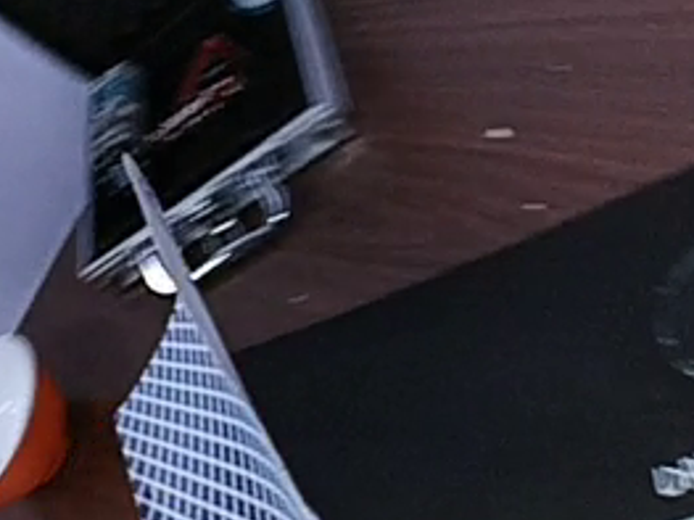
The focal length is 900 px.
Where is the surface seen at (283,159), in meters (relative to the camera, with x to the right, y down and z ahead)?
(-0.038, -0.060, 0.533)

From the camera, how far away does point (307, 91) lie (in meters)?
0.531

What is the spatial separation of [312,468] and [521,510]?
110mm

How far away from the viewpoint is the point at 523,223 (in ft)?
1.398

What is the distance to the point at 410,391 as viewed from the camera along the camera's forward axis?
16.22 inches

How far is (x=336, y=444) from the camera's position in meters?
0.419

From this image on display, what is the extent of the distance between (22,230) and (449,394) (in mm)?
472

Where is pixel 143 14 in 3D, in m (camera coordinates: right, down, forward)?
(-0.161, -0.192, 0.677)

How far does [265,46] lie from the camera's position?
0.614 meters

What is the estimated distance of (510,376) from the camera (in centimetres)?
38.5

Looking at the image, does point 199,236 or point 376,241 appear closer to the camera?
point 376,241

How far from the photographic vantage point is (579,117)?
434 mm

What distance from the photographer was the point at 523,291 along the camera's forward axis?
40.1 cm

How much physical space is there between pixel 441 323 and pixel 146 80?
37.4 cm

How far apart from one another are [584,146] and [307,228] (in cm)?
17.2

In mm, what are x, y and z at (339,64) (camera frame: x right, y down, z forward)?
(-5, -128, 577)

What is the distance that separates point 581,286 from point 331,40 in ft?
0.944

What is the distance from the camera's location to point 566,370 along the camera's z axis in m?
0.371

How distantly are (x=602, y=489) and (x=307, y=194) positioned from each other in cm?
26.7

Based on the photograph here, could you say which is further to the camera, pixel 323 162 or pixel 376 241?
pixel 323 162
